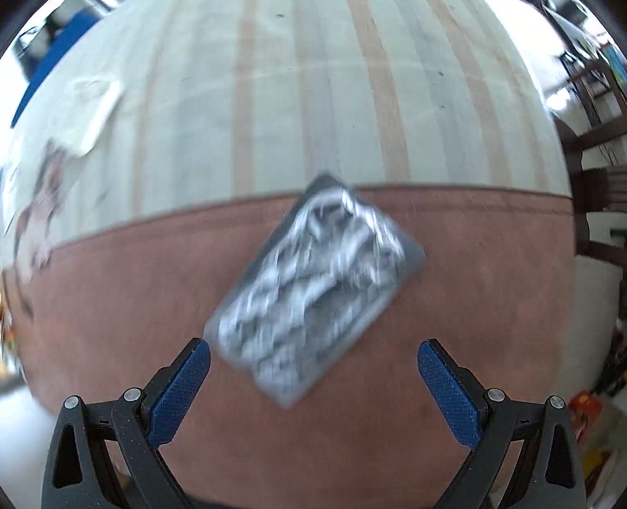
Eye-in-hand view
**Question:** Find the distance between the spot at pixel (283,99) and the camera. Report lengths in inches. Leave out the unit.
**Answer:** 4.6

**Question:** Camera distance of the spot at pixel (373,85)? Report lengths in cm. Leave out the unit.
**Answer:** 11.1

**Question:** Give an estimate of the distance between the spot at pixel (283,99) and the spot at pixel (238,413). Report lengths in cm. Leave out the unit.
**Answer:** 18.7

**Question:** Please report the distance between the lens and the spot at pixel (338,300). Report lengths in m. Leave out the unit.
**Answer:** 0.114

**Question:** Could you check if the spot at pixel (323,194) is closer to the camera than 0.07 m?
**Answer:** No.

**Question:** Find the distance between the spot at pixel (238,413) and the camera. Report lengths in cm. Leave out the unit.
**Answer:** 13.1

